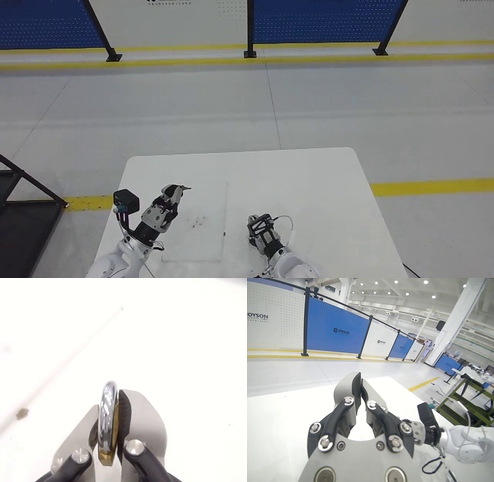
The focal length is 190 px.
What's the range from the camera to the spot at (x=213, y=290)? (in cm)
Answer:
approximately 32 centimeters
How far into the scene is the spot at (x=197, y=380), counting from the camera? (in cm)
Answer:
approximately 22 centimeters
How far away does the spot at (x=7, y=289) sit from the point where this was shot? (in cm)
Answer:
approximately 32 centimeters
How far back from the spot at (x=46, y=427) is the spot at (x=8, y=324) along the optical axis? (in cm)
Answer:
approximately 9 centimeters
depth check: the spot at (x=220, y=360) vs the spot at (x=178, y=432), which is farther
Answer:
the spot at (x=220, y=360)
